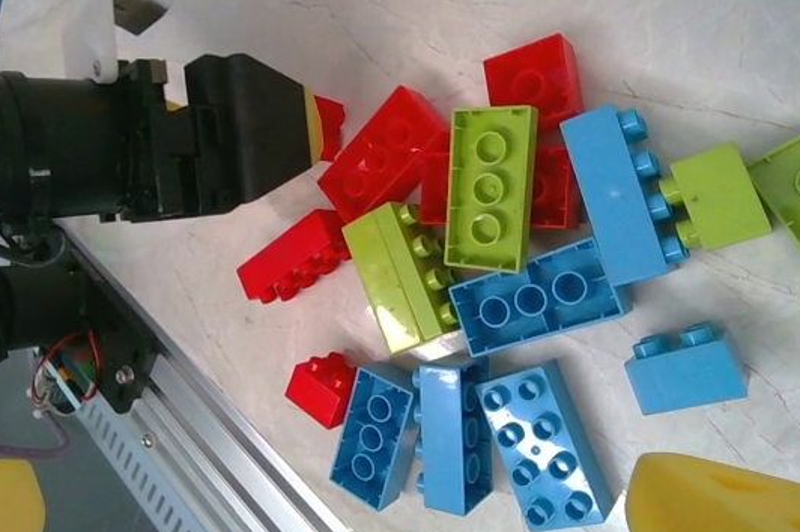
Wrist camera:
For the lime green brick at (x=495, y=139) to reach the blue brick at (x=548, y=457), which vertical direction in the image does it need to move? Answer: Down.
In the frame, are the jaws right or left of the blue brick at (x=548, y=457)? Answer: Left.
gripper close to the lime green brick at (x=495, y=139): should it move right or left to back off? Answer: Left.
